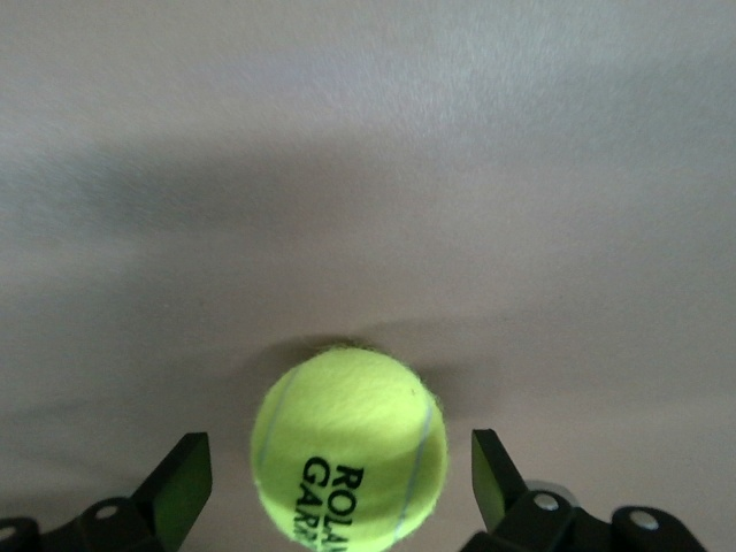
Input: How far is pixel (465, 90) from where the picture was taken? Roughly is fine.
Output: 6 inches.
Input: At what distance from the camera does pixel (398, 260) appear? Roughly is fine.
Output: 7 inches.
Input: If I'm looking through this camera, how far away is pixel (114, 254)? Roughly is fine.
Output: 7 inches.
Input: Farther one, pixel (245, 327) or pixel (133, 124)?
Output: Pixel (245, 327).
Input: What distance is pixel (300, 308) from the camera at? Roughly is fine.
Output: 7 inches.
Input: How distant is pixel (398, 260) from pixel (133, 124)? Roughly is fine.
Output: 4 inches.
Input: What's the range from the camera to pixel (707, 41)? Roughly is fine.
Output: 6 inches.
